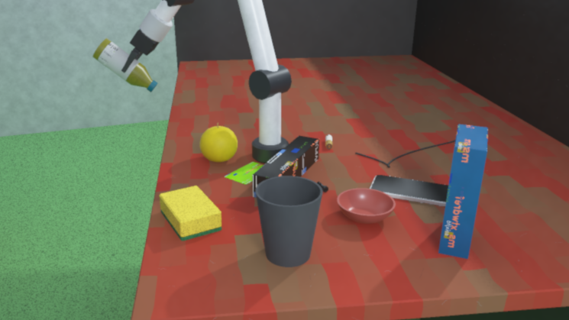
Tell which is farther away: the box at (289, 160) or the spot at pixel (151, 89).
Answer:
spot at pixel (151, 89)
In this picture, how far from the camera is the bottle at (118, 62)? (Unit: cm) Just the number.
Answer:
126
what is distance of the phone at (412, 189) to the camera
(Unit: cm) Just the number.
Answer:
91
